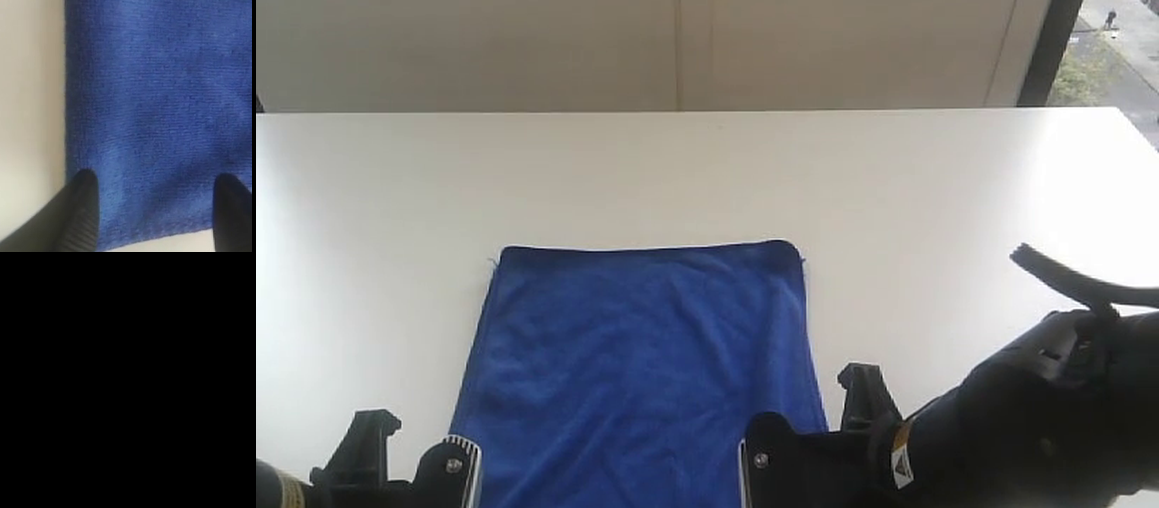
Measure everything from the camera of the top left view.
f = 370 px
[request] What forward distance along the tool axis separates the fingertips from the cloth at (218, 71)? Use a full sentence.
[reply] The remaining forward travel before the fingers are even with the cloth at (218, 71) is 4.1 centimetres.
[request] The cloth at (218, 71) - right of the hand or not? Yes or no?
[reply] Yes
